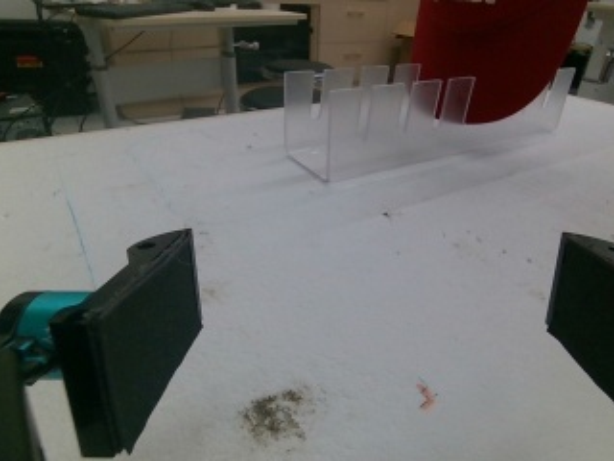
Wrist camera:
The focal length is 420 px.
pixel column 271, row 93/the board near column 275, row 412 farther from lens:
pixel column 271, row 93
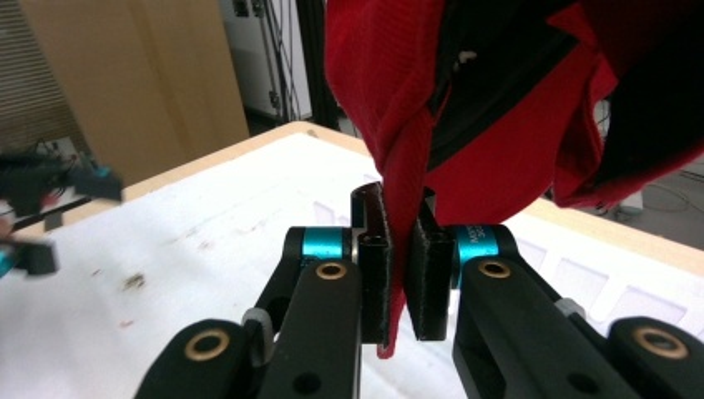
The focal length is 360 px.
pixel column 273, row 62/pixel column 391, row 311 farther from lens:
pixel column 273, row 62
